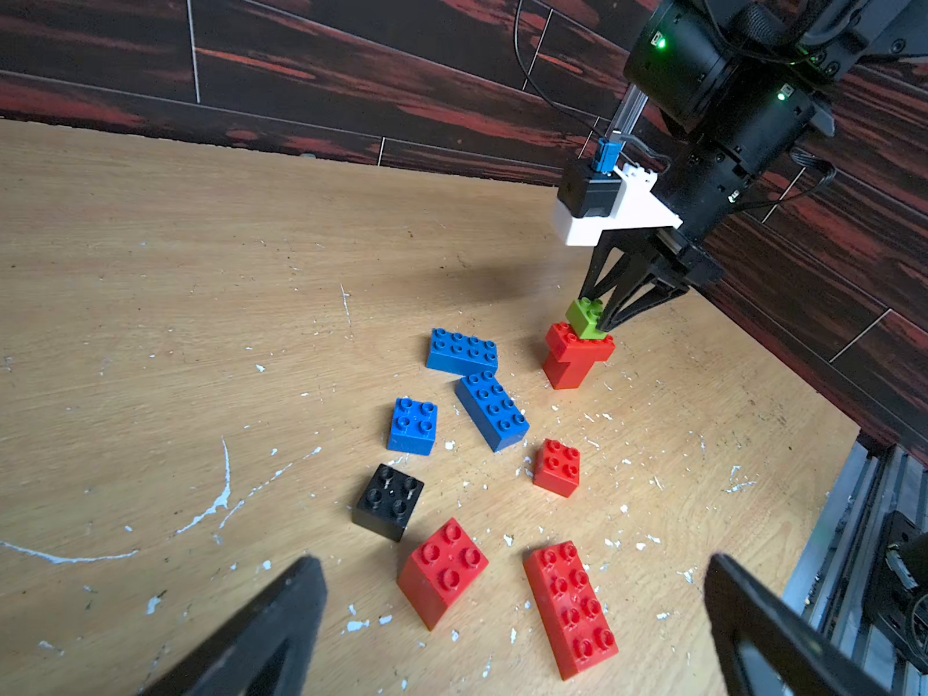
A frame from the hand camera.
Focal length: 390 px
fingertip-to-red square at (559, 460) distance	219 millimeters.
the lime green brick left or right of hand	Right.
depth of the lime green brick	348 millimeters.
